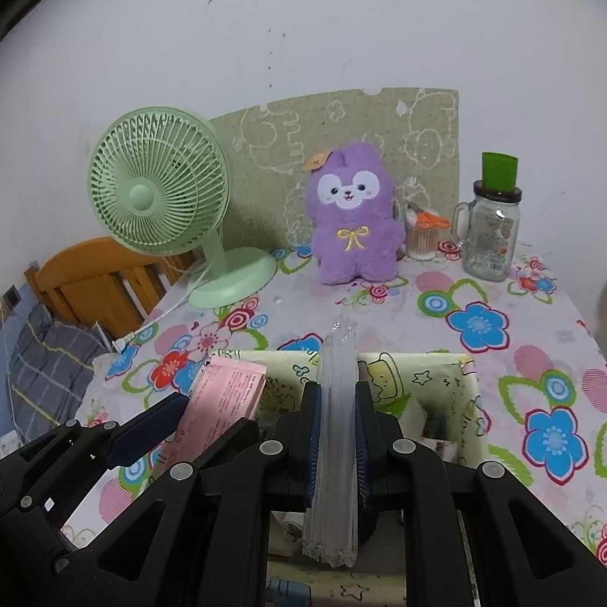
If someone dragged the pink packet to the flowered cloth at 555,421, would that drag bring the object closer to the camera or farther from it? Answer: farther
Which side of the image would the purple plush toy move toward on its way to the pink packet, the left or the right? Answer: left
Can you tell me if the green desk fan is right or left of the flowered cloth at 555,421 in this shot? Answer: left
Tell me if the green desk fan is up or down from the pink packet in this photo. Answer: up
